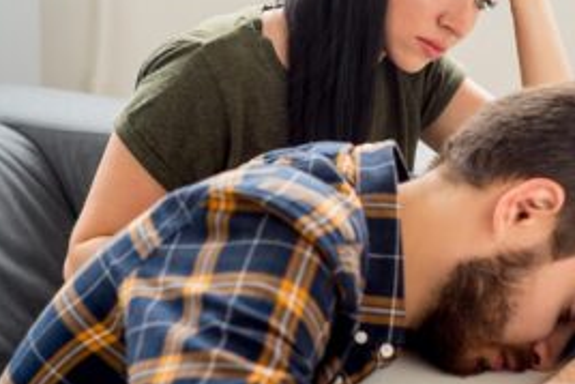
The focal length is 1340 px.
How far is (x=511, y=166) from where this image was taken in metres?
1.08

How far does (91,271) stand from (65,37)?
220 centimetres

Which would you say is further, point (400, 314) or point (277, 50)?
point (277, 50)

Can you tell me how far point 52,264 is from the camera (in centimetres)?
216

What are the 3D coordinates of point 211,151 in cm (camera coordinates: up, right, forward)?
(5, -9, 158)

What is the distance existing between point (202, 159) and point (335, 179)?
59cm

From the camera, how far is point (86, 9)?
3.06 m

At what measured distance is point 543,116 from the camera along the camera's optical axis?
1.09 m

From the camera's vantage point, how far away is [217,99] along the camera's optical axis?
1.58 m

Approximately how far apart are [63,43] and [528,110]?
7.05ft

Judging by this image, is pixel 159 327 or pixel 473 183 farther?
pixel 473 183

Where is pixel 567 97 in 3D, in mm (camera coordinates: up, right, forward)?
(77, 228, 1092)

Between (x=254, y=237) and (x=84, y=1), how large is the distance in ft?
7.39

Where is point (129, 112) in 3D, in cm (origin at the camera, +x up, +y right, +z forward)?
(9, -18, 158)

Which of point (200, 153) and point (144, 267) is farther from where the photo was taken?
point (200, 153)

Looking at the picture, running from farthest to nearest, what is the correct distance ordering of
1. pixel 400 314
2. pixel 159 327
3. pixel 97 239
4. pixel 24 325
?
1. pixel 24 325
2. pixel 97 239
3. pixel 400 314
4. pixel 159 327

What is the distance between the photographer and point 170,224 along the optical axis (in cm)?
94

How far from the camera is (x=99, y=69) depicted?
3.04 meters

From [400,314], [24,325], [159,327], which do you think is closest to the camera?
[159,327]

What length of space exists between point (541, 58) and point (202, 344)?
107 cm

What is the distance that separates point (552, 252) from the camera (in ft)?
3.45

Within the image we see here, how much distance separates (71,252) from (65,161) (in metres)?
0.75

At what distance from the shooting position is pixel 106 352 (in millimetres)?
947
